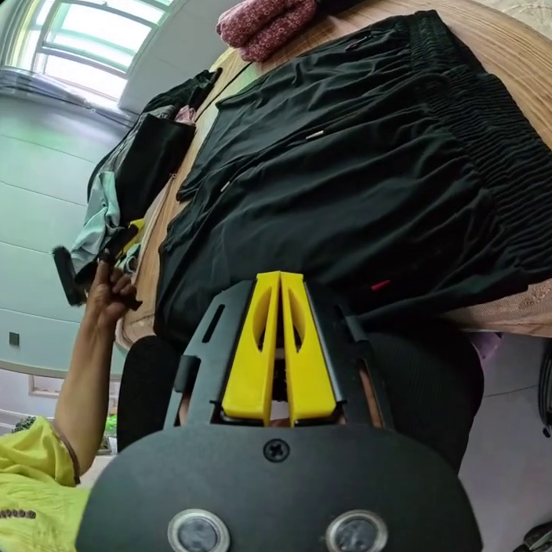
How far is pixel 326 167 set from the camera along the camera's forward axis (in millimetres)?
252

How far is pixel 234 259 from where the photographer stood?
0.337 meters

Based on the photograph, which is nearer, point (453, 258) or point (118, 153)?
point (453, 258)

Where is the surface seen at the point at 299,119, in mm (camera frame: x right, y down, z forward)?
(40, -270, 323)

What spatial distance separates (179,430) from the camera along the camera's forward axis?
0.153 ft

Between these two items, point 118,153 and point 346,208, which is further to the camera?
point 118,153

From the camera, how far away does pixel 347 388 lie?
2.48 inches

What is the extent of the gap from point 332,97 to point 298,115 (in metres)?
0.077

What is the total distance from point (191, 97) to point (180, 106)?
0.284 ft

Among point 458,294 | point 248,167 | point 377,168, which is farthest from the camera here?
point 248,167

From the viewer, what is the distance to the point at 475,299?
5.17 inches

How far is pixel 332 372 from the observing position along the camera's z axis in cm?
6.8

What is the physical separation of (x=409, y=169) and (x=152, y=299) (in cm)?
76.1

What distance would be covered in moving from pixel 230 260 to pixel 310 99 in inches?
12.59

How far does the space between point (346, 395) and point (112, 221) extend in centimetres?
124.6

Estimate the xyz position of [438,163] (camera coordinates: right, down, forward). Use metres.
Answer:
(0.152, -0.107, 0.157)

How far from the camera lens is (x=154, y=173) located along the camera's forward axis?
88.3 centimetres

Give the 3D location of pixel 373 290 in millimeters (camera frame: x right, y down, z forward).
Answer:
(92, 13, 194)

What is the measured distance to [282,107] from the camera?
372 millimetres

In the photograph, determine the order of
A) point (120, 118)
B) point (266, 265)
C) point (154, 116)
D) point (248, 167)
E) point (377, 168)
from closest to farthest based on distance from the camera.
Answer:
point (377, 168), point (266, 265), point (248, 167), point (154, 116), point (120, 118)

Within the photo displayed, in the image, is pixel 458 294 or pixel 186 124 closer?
pixel 458 294

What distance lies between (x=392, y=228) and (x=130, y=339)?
125.9 centimetres

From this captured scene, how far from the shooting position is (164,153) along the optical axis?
0.852 m
